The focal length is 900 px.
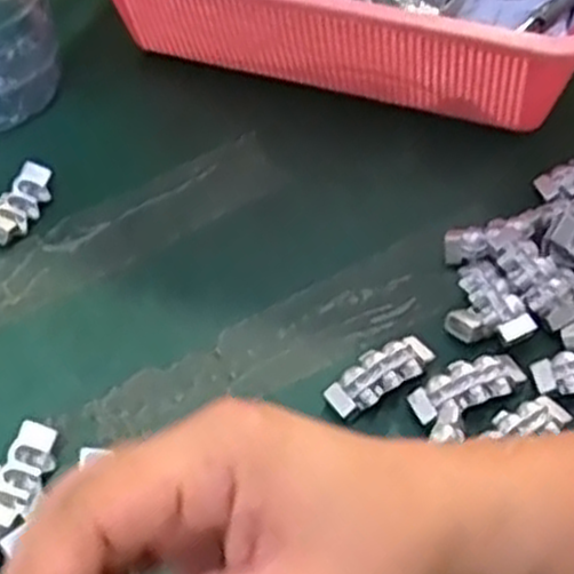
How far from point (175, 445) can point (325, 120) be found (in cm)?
30.4

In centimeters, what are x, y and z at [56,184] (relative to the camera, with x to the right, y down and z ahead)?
(-11.9, -5.3, 46.0)

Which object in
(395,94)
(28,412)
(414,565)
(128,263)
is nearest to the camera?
(414,565)

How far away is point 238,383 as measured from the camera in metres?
0.384

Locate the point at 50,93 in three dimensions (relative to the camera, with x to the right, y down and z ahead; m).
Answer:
(-0.136, -0.111, 0.510)

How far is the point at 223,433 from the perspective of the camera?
0.744 feet

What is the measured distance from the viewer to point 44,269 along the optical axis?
430 millimetres

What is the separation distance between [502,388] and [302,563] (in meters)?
0.170

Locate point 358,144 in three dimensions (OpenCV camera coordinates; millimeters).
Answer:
(39, -77, 482)

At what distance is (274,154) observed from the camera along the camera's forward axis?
0.477 m

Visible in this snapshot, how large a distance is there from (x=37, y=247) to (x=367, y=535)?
27.0 cm

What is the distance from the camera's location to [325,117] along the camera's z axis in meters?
0.495

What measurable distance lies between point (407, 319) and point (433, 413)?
0.056 m

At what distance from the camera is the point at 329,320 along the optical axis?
15.98 inches

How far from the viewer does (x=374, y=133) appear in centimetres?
48.9

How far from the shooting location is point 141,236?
0.439 metres

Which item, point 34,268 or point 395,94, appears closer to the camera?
point 34,268

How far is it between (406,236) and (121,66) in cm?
20.9

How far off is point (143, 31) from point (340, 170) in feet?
0.463

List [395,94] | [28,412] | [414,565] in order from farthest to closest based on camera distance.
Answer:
1. [395,94]
2. [28,412]
3. [414,565]

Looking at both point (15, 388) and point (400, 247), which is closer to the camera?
point (15, 388)

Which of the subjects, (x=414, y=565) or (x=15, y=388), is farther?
(x=15, y=388)

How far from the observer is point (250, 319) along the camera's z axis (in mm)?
407
